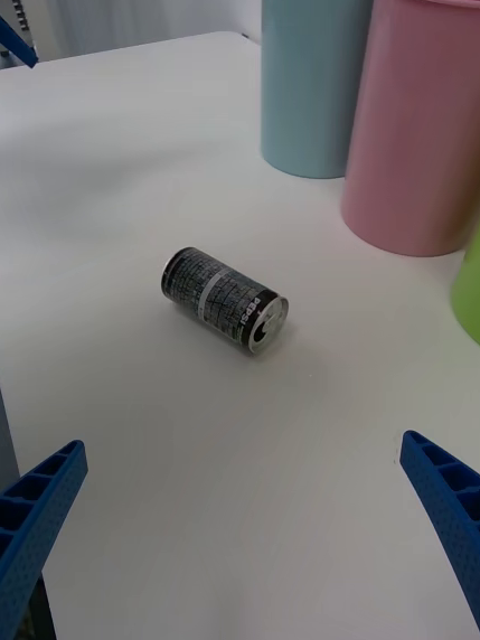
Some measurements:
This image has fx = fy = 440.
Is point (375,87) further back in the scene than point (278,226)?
No.
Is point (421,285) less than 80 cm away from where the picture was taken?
Yes.
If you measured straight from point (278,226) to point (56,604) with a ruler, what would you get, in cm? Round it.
39 cm.
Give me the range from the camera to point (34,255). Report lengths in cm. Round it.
45 cm.
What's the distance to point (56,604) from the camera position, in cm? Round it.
25 cm.
